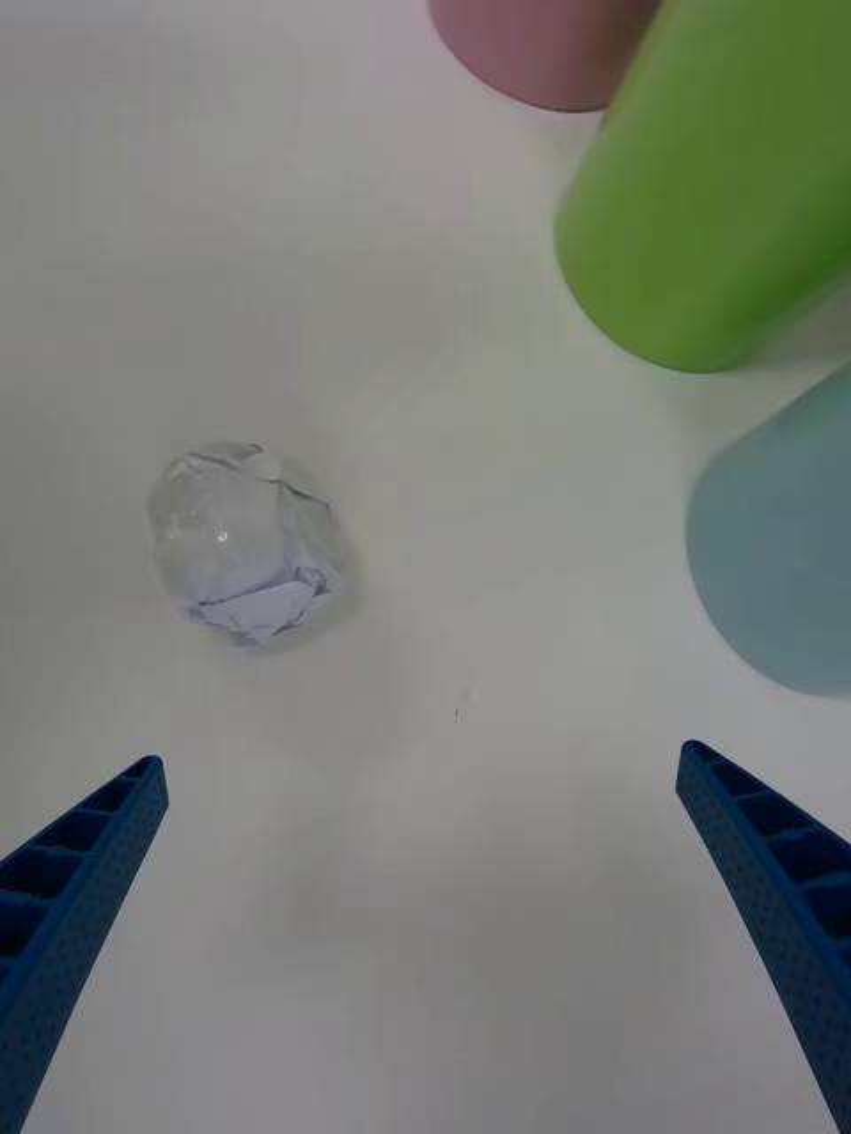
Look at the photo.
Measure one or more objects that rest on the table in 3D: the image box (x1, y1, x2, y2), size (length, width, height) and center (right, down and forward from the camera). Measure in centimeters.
1. crumpled paper ball: [149, 441, 344, 645]; [6.9, 6.5, 6.7]; [-7.0, -0.5, 27.8] cm

